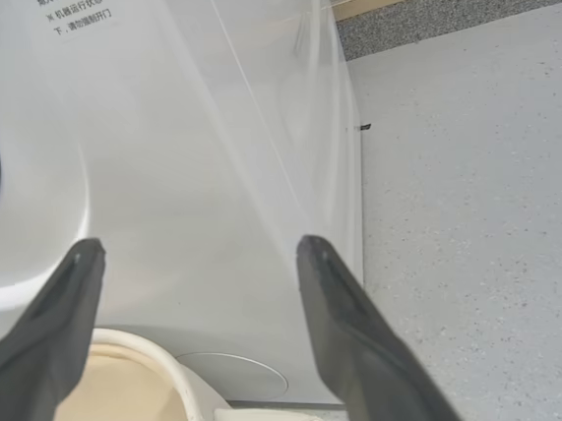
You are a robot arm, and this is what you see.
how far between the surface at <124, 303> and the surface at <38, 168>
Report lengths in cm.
13.5 centimetres.

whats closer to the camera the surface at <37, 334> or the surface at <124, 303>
The surface at <37, 334>.

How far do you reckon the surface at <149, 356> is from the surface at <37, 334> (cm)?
31.4 centimetres.

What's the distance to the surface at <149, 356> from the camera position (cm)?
36.9 centimetres.

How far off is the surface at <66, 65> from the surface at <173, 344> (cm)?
28.0 centimetres.

